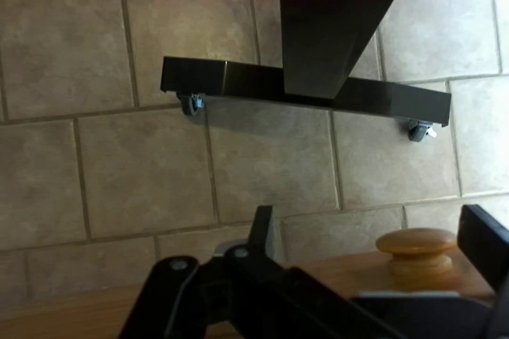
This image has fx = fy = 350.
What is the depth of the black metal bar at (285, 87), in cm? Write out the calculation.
True span: about 61.8 cm
Edges: (162, 72), (449, 107)
Apparent span = sqrt((449 - 162)^2 + (107 - 72)^2) = 289 px
Depth = focal length * true span / apparent span = 350 * 61.8 / 289 = 74.8 cm
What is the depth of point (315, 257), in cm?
84.7
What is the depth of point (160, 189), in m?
0.855
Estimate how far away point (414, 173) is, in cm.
84.1
